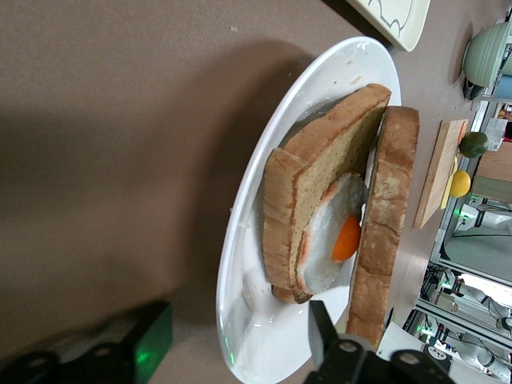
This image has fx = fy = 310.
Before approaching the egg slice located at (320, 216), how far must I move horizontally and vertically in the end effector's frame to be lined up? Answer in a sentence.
Move the gripper 0.044 meters to the right and 0.050 meters up.
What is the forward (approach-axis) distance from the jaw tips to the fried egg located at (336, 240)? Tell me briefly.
Still 0.030 meters.
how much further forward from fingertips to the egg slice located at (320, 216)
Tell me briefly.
Roughly 0.010 meters ahead of the tips.
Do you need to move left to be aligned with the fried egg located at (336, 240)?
Nope.
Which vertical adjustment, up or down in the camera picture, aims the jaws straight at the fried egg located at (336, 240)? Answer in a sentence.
I'd say up.
